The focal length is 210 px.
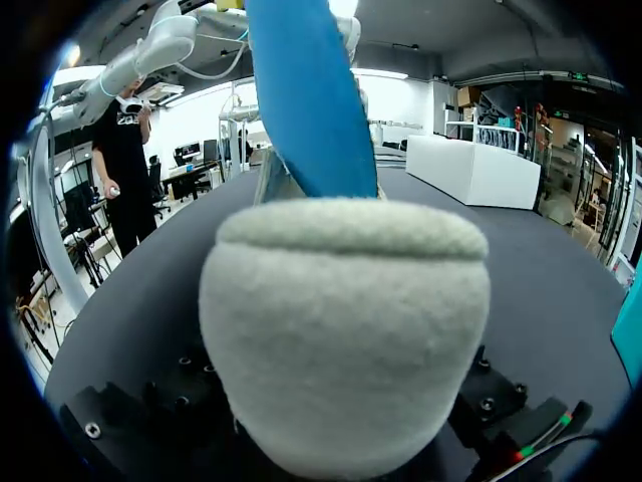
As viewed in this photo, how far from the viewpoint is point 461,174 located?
1.305 ft

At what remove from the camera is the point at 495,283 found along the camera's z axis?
0.592ft

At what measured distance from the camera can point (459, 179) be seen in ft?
1.34

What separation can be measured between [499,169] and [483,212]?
0.401 ft

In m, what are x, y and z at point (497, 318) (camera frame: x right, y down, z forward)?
(0.144, 0.064, 0.139)

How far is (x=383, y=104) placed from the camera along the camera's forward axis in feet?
11.71

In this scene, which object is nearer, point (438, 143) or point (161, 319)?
point (161, 319)

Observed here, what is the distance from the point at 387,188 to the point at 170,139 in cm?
561.6

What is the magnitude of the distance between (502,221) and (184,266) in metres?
0.55

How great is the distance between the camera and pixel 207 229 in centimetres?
31.0

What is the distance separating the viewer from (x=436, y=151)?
48.3cm

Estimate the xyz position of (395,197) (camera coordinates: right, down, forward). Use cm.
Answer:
(13.0, -10.8, 43.6)

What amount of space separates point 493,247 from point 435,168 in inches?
13.60

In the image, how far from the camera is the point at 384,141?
3.55 metres

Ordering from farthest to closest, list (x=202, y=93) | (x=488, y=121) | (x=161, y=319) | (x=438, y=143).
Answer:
(x=202, y=93) → (x=488, y=121) → (x=438, y=143) → (x=161, y=319)

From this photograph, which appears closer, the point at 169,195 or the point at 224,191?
the point at 224,191

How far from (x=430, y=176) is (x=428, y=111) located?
4526 millimetres

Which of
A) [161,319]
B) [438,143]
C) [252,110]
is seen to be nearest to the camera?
[161,319]

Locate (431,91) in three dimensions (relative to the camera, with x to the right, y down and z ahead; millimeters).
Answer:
(2148, -3476, 3404)

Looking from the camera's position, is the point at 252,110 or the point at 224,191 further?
the point at 252,110

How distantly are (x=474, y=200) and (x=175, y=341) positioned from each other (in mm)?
555

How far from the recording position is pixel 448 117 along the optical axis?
3635 millimetres

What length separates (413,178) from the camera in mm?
623
